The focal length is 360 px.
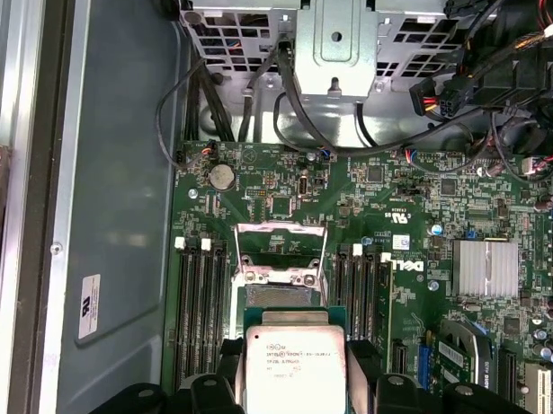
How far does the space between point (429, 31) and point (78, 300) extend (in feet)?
0.849

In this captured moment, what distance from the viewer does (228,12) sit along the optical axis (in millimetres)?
222

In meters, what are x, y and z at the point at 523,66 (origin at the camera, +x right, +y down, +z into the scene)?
(0.148, -0.084, 0.213)

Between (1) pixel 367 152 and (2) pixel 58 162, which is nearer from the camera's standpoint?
(2) pixel 58 162

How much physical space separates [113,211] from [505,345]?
0.299 metres

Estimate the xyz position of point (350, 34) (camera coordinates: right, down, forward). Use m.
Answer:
(0.044, -0.102, 0.212)

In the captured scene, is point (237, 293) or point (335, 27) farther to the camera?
point (237, 293)

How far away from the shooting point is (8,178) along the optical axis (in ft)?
0.458

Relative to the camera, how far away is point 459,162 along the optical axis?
285 mm

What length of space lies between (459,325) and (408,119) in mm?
168

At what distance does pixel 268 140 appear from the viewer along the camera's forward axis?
30.6cm

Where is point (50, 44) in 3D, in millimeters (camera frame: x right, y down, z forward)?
(-93, -67, 146)

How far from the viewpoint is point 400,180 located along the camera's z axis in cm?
28.6

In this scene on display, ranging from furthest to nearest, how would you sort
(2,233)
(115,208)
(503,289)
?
(503,289) → (115,208) → (2,233)

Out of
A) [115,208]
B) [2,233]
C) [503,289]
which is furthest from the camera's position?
[503,289]

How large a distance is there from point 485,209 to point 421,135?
0.260 ft

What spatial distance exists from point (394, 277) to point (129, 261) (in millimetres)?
195

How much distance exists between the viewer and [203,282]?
28.2 cm

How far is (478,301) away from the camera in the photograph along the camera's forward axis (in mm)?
275

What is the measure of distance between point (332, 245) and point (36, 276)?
0.660 ft

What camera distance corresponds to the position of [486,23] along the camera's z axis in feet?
0.708

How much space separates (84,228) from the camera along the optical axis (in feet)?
0.550

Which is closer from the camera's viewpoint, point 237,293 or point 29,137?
point 29,137
